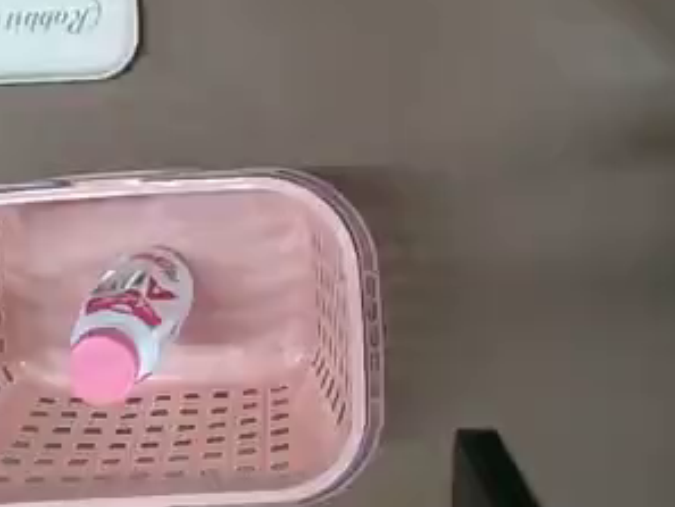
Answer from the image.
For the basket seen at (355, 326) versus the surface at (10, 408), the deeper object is the surface at (10, 408).
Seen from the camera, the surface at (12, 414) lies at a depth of 62.7 cm.
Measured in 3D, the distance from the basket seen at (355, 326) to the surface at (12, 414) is 28.0 cm.
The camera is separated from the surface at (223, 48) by 64.8 cm.
